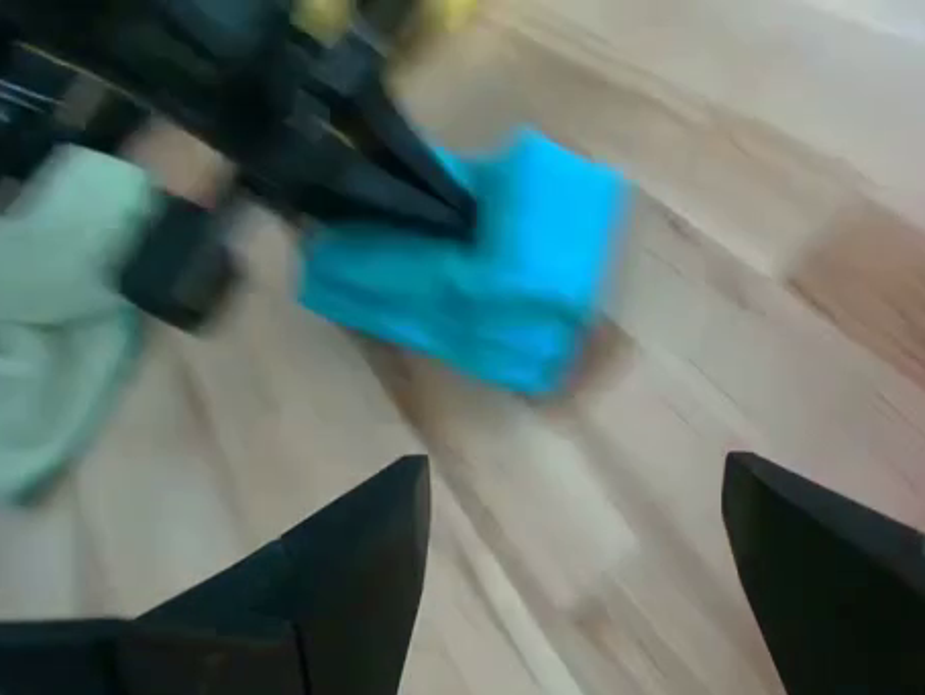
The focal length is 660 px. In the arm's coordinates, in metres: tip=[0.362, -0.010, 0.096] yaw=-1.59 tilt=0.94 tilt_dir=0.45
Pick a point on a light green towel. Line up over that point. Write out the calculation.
Light green towel: pixel (17, 323)
Going straight down, the gripper lands at: (749, 567)
Error right in the image ≈ -0.400 m
Error up in the image ≈ 0.169 m
Image right, in the arm's axes = (cos(yaw), sin(yaw)) = (cos(-1.59), sin(-1.59)) = (-0.019, -1.000)
Image up, in the arm's axes = (-sin(yaw), cos(yaw)) = (1.000, -0.019)
Move = error right × image right + error up × image up = -0.400 × (-0.019, -1.000) + 0.169 × (1.000, -0.019) = (0.177, 0.397) m
Target = tip + move = (0.362, -0.010) + (0.177, 0.397) = (0.539, 0.387) m
Distance to move = √(0.177² + 0.397²) = 0.435 m
Already lined up (within 0.02 m)? 0.435 ≥ 0.02, so no
